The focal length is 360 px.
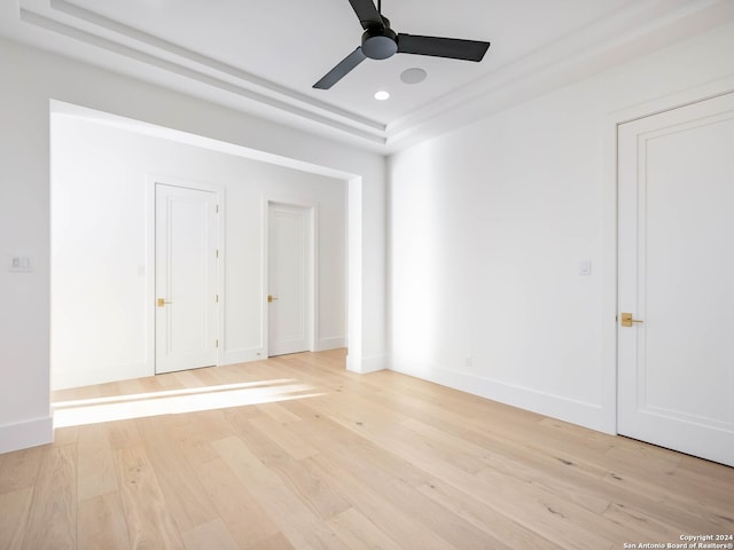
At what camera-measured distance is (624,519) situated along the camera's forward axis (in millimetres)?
1816

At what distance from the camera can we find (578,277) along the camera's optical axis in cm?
301

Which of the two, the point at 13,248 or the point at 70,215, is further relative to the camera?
the point at 70,215

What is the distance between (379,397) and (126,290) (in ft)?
10.5

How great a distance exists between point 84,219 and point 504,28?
14.6 feet

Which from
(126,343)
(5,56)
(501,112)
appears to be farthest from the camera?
(126,343)

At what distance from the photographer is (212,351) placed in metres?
4.89

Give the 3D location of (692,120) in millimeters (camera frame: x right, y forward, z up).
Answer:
(2210, 2465, 1048)

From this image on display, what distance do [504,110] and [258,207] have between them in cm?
347

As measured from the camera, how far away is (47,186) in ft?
8.69

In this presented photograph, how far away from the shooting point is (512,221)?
11.4 ft

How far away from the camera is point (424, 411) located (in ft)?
10.8

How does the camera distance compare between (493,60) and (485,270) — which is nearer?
(493,60)

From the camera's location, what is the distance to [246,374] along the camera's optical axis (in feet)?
14.9

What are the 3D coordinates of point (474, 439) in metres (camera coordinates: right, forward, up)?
(0.81, 2.73, -1.24)

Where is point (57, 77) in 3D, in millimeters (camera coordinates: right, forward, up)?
(-2259, 2650, 1446)

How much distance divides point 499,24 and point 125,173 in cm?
415

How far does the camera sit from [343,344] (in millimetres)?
6312

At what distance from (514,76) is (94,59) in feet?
10.7

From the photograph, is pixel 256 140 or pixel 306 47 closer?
pixel 306 47

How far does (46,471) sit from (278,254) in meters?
3.75

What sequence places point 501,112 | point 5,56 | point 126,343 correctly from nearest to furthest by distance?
point 5,56 → point 501,112 → point 126,343

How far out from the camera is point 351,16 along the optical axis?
7.88 ft
